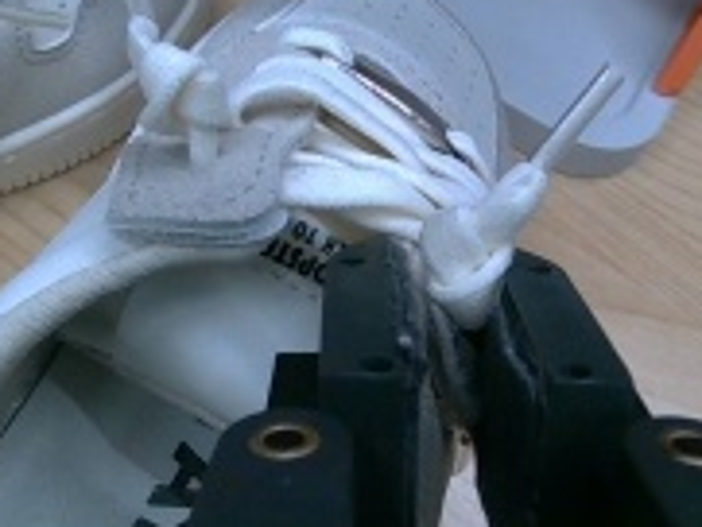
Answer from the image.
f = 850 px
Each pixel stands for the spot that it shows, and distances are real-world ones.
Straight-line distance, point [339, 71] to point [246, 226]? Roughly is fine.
3 centimetres.
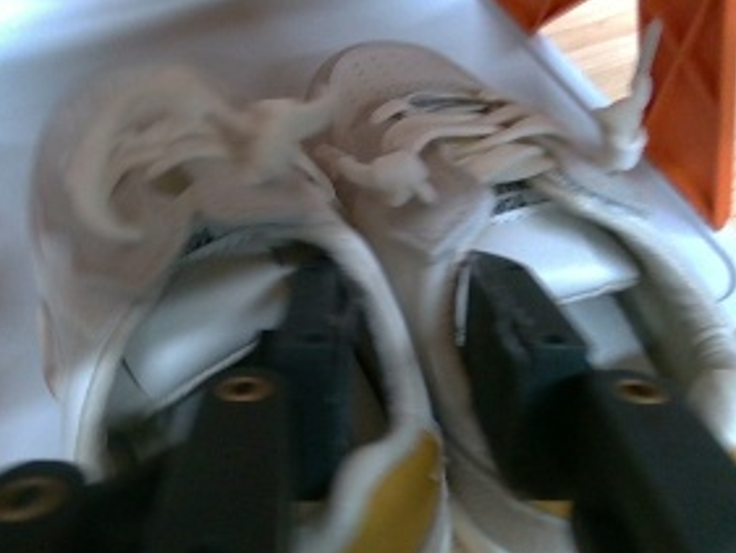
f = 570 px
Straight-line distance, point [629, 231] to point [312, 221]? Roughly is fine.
6 centimetres.
